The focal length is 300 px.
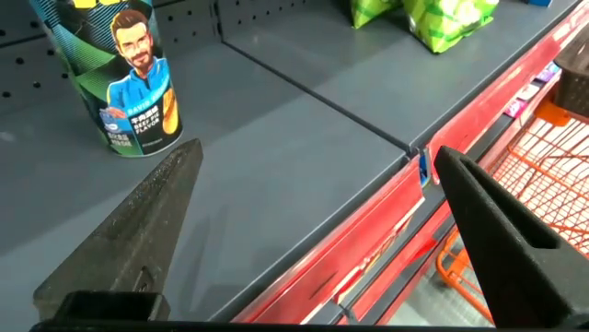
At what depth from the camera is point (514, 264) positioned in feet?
0.26

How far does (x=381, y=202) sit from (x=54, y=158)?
0.877ft

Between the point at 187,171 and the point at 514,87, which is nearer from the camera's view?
the point at 187,171

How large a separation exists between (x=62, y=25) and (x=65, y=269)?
0.18 metres

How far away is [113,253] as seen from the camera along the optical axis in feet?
0.24

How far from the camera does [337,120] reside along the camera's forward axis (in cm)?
29.2

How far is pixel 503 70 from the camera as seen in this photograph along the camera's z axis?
0.39 meters

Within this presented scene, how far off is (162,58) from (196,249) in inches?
5.66

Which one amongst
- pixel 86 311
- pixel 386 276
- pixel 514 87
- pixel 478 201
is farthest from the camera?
pixel 386 276

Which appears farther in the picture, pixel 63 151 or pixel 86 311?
pixel 63 151

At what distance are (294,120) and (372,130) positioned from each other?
0.08 metres

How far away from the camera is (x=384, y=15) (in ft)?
1.54

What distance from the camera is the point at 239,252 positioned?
189 mm

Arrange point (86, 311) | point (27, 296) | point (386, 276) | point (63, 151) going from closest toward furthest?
point (86, 311), point (27, 296), point (63, 151), point (386, 276)

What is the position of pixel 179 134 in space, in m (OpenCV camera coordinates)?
(-0.101, -0.033, 0.268)

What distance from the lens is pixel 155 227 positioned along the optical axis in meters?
0.09

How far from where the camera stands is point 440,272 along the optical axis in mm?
1055

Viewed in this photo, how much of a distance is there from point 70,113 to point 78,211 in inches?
4.95

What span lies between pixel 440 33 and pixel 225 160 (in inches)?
12.97

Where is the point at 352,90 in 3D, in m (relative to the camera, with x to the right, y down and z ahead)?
(0.065, -0.087, 0.326)

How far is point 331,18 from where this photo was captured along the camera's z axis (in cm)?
44.7

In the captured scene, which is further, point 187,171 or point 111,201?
point 111,201

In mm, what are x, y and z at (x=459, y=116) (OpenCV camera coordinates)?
(166, -54, 297)
